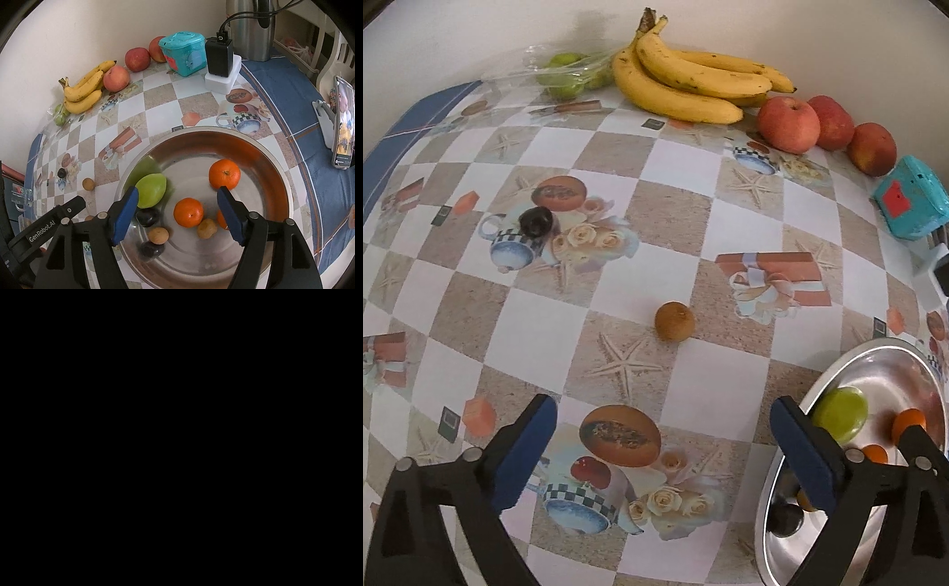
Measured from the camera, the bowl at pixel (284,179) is 0.125 m away.
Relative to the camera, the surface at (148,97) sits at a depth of 0.269 m.
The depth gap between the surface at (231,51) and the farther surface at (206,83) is 0.065 m.
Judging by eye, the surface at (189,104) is 0.236 m from the camera.
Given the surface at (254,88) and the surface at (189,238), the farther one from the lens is the surface at (254,88).
